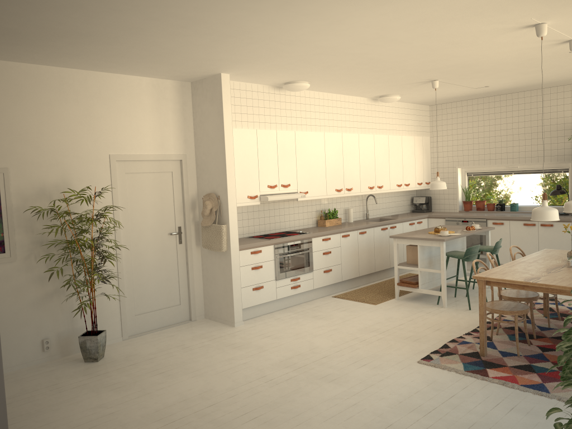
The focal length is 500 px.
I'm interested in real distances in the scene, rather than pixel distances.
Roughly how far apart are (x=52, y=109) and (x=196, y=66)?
1494 mm

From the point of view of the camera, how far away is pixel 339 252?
280 inches

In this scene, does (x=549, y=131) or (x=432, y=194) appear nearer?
(x=549, y=131)

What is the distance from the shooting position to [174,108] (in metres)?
5.84

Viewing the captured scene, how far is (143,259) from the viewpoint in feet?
18.5

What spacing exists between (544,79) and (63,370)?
22.9 ft

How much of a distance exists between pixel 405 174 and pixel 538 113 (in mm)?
2262

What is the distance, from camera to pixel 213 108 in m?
5.70

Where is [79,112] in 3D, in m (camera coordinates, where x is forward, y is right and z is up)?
(5.07, -2.11, 1.01)

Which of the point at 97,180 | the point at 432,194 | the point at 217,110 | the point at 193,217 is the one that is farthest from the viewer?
the point at 432,194

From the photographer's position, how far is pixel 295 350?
4.87 m

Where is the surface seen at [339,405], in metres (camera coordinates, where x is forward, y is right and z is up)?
(3.67, 0.40, -1.44)

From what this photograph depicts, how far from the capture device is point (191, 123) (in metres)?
5.99

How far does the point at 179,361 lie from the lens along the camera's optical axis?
186 inches

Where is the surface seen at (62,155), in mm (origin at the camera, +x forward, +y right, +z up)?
(4958, -2239, 559)

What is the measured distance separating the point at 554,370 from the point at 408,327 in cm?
161

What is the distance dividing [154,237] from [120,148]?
1075mm

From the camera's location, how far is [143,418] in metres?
3.60

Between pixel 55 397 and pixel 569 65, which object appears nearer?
pixel 55 397

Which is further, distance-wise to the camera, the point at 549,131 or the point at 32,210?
the point at 549,131

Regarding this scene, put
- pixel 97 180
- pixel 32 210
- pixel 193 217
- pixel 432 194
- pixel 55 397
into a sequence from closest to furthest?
pixel 55 397 → pixel 32 210 → pixel 97 180 → pixel 193 217 → pixel 432 194

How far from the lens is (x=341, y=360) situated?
4.56 m

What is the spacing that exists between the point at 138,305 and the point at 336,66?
348cm
